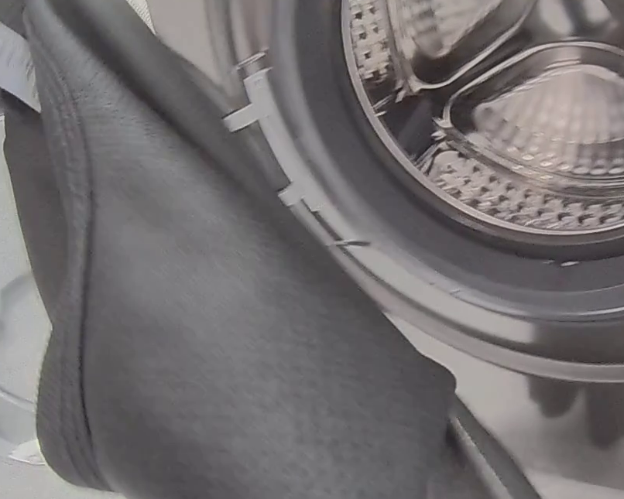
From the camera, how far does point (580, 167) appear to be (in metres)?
0.416

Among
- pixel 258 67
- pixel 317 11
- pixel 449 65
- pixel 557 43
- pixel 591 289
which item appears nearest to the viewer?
pixel 591 289

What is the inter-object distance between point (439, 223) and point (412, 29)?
0.323 m

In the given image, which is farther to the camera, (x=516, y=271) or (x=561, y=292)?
(x=516, y=271)

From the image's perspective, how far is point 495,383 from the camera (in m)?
0.346

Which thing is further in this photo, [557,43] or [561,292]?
[557,43]

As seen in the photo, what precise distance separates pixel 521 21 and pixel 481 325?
0.338 metres

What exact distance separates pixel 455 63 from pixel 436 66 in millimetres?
33

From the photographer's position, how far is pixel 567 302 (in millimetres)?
238

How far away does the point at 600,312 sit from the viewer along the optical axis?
0.722 ft

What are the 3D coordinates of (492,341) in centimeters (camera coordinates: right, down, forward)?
(15.0, 8.3, 32.2)

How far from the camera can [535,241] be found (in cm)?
29.5

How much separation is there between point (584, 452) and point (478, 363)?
0.525ft

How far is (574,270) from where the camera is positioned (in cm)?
25.9

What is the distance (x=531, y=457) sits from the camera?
407mm

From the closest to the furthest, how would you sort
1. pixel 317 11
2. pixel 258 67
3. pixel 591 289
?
pixel 591 289
pixel 317 11
pixel 258 67

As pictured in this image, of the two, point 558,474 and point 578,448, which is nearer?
point 578,448

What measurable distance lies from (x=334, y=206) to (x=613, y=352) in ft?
0.826

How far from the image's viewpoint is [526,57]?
1.300ft

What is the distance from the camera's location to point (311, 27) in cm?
26.3

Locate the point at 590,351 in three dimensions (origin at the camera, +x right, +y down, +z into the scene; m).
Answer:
(0.201, 0.085, 0.255)

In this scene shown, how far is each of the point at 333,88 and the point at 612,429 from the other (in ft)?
1.262

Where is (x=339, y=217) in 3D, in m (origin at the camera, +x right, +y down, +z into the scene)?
(0.024, -0.028, 0.354)
